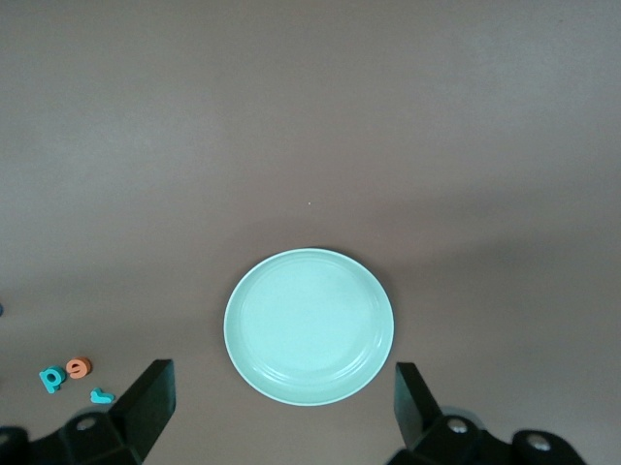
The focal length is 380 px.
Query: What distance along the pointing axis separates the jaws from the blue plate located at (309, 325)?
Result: 28.6cm
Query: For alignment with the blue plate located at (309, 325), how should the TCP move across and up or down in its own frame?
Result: right: 0.9cm, down: 8.5cm
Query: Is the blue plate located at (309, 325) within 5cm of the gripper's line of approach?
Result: no
